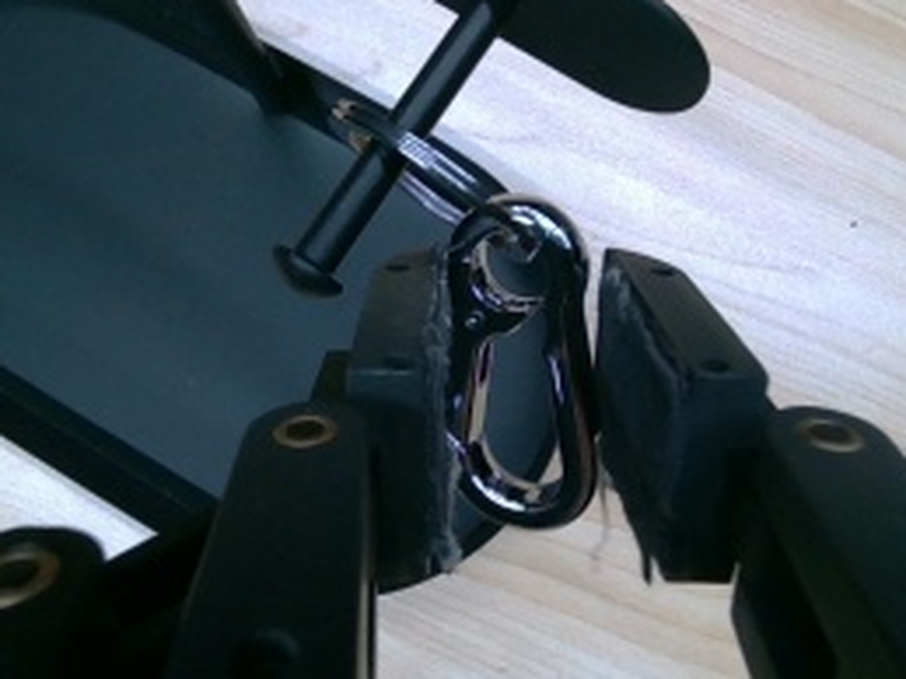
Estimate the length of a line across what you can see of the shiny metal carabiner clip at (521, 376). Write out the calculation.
Actual span ≈ 4.5 cm
Edges: (521, 197), (521, 523)
Apparent span = 523 - 197 = 326 px
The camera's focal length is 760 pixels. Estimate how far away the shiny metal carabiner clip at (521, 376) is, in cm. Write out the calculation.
Distance from the camera = focal length * actual span / apparent span = 760 * 4.5 / 326 = 10.5 cm
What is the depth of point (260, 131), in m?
0.282
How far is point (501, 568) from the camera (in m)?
0.262
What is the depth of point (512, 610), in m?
0.260
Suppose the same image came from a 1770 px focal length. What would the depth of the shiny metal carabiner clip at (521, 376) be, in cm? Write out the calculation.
Distance from the camera = focal length * actual span / apparent span = 1770 * 4.5 / 326 = 24.4 cm
